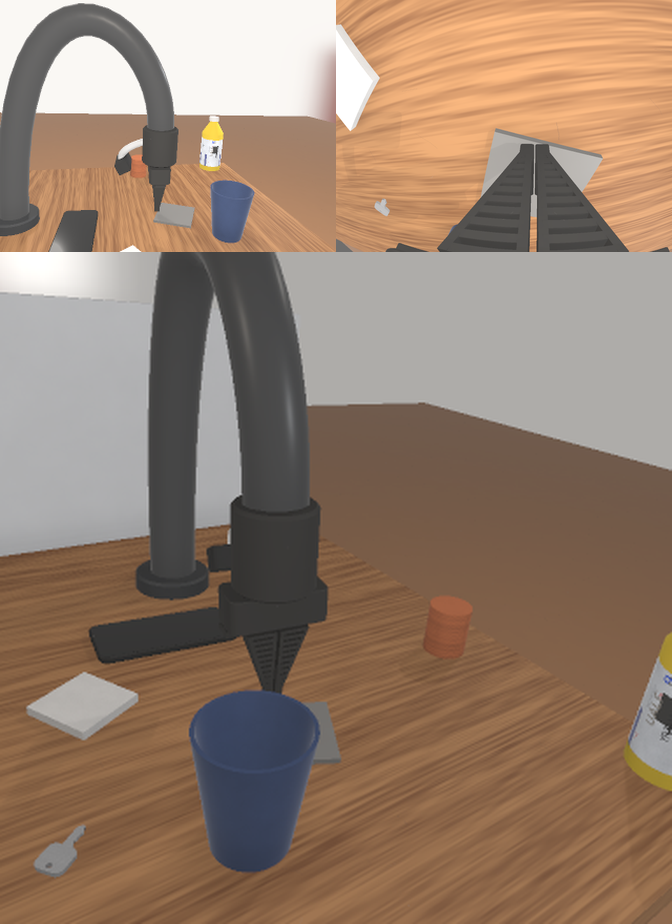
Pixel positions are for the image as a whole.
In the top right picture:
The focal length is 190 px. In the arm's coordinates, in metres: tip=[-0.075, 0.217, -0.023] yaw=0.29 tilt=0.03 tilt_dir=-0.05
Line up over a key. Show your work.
Key: pixel (382, 207)
Going straight down, the gripper lands at: (534, 142)
Offset right in the image: about -0.186 m
Offset up in the image: about -0.102 m
Image right, in the arm's axes = (cos(yaw), sin(yaw)) = (cos(0.29), sin(0.29)) = (0.958, 0.286)
Image up, in the arm's axes = (-sin(yaw), cos(yaw)) = (-0.286, 0.958)
Move = offset right * image right + offset up * image up = -0.186 * (0.958, 0.286) + (-0.102) * (-0.286, 0.958) = (-0.149, -0.151) m
Target = tip + move = (-0.075, 0.217) + (-0.149, -0.151) = (-0.224, 0.066) m
Length of the move = sqrt((-0.149)^2 + (-0.151)^2) = 0.212 m
Lined up before the move (within 0.02 m)? 0.212 >= 0.02, so no
